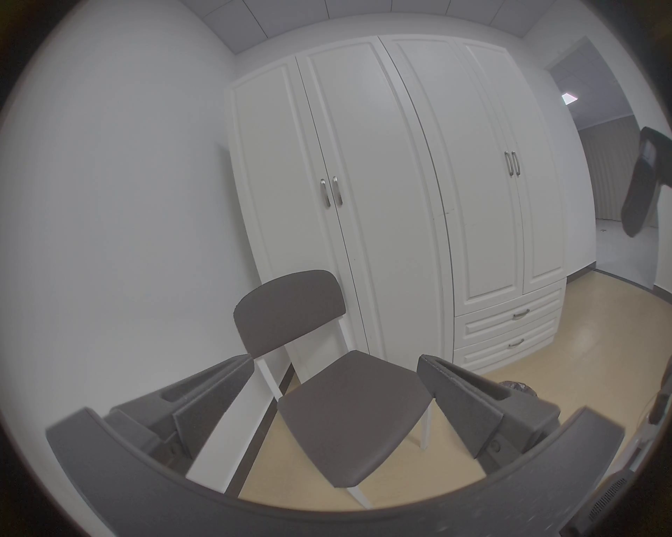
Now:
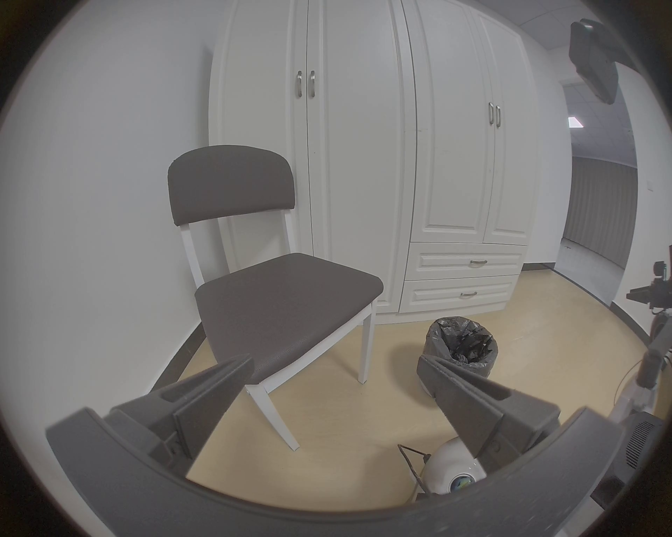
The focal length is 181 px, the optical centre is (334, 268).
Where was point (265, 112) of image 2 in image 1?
[300, 225]
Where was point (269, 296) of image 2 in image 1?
[345, 412]
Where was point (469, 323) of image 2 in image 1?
[516, 385]
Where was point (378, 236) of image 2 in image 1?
[424, 319]
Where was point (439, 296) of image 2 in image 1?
[488, 354]
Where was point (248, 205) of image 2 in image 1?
[308, 326]
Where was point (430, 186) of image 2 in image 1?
[465, 263]
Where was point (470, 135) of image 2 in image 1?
[494, 197]
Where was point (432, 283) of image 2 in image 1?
[479, 345]
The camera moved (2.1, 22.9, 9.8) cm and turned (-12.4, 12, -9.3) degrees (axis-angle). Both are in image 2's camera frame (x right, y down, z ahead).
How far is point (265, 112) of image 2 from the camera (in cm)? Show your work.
In image 1: (300, 225)
Lens distortion: too large to triangulate
Depth ≈ 50.3 cm
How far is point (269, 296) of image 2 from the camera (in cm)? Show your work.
In image 1: (345, 412)
Lens distortion: too large to triangulate
Depth ≈ 38.4 cm
